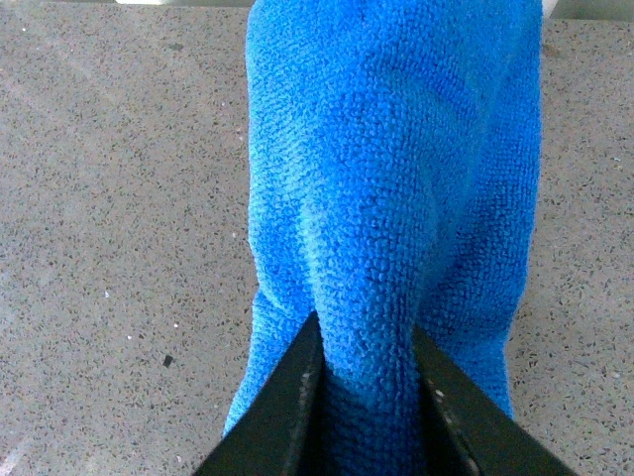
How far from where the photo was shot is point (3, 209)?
304mm

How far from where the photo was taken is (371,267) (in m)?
0.075

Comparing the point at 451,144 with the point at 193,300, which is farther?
the point at 193,300

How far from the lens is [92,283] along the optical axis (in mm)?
274

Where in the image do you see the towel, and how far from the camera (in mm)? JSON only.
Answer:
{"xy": [396, 178], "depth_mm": 81}

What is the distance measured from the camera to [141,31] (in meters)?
0.325

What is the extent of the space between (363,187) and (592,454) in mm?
219

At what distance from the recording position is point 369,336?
0.073 m

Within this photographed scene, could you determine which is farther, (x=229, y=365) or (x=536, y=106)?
(x=229, y=365)

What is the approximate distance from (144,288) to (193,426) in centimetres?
9.6

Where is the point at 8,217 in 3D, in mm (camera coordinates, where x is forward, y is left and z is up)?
(301, 237, 20)

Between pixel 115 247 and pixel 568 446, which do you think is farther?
pixel 115 247

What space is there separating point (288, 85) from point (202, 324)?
18.5 cm

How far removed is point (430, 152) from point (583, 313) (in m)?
0.189

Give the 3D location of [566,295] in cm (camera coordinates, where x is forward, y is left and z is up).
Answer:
(22.5, -14.3, -2.9)

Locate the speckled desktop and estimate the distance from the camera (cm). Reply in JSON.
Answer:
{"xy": [109, 217], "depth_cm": 28.5}

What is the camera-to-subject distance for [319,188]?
0.087 m

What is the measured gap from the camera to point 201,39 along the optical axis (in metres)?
0.312

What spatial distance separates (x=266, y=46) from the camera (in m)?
0.120
